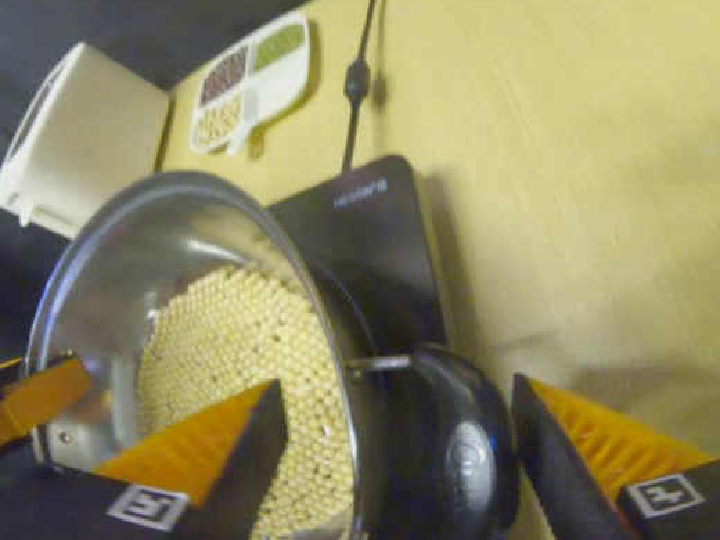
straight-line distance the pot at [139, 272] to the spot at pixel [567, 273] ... 0.261 meters.
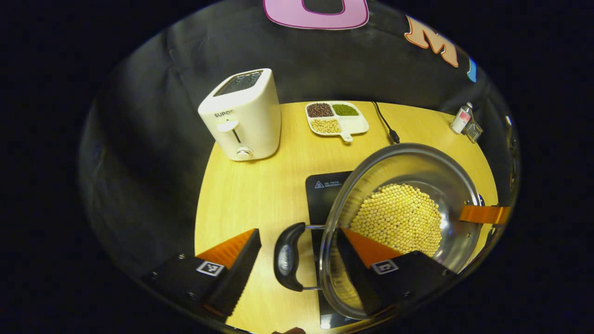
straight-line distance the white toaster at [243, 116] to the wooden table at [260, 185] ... 0.146 meters.
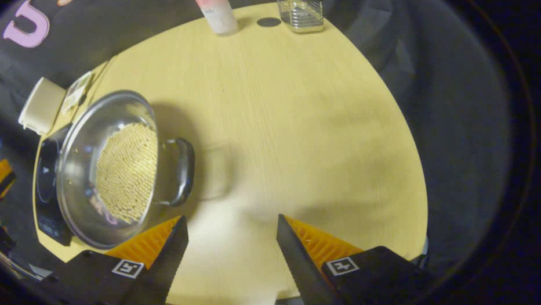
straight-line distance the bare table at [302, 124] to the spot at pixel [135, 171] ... 0.265 meters.
